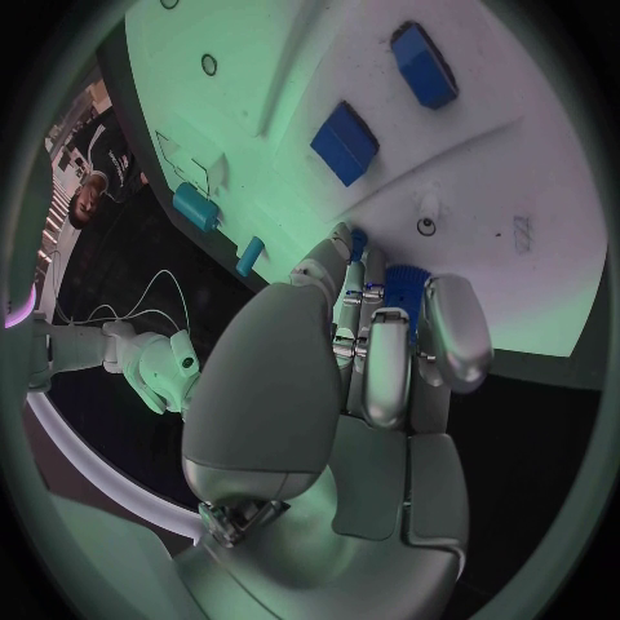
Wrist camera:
1. How much is the distance from point 309,154 to point 215,195, in inches?
About 6.1 inches.
2. What depth does the camera see point 466,238 at, in inches?
Approximately 2.7 inches.
3. What distance is point 354,200 from the camera at, in inches?
Depth: 3.5 inches.
4. Give me the depth of point 242,209. Measure in inches.
That's 6.7 inches.
5. Please compute the straight-line distance between point 242,209 and point 354,200. Measure in inches.
It's about 5.2 inches.
6. Looking at this photo, what's the depth of point 215,195, in inches?
Maybe 6.8 inches.
7. From this vantage point, how far off is point 237,184, in inches?
5.4 inches.
8. Work out how far point 300,184 is from point 466,238. Measure in inches.
approx 3.8 inches
